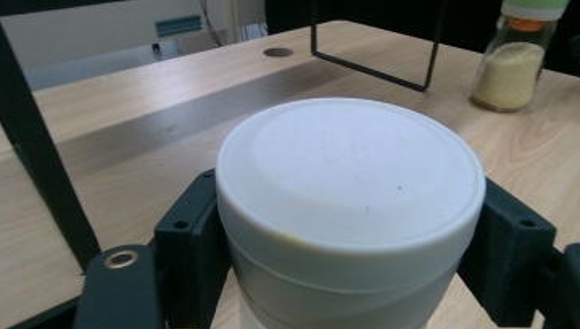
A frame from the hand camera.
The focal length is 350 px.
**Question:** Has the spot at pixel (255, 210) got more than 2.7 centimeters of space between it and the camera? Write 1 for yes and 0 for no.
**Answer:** 1

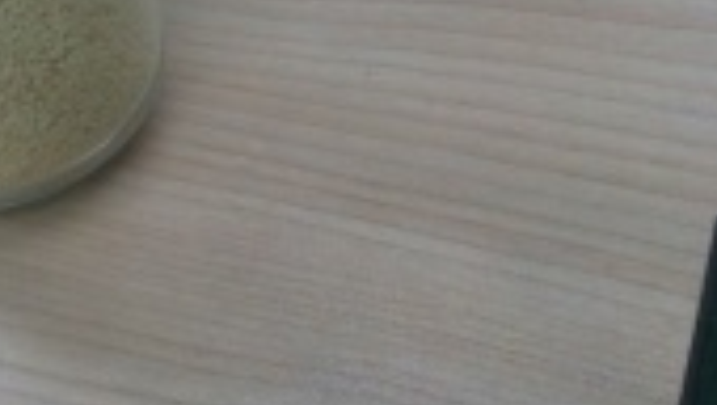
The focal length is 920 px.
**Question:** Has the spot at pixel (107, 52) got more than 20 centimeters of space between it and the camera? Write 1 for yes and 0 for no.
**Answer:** 0

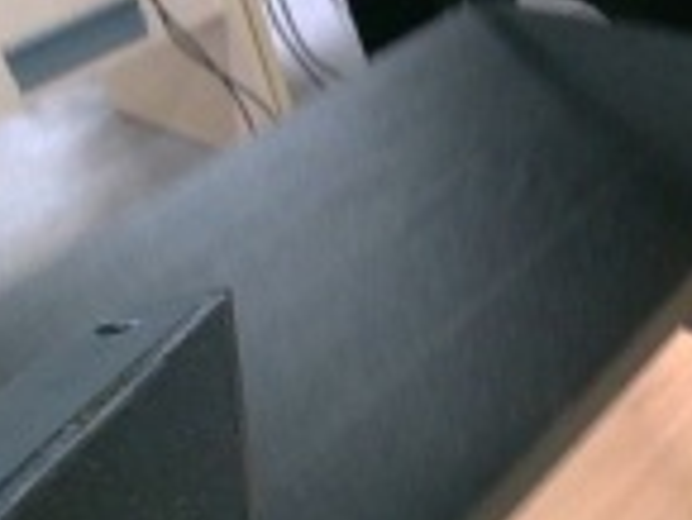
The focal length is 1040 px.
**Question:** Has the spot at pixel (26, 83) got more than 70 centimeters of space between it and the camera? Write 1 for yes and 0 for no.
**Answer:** 1

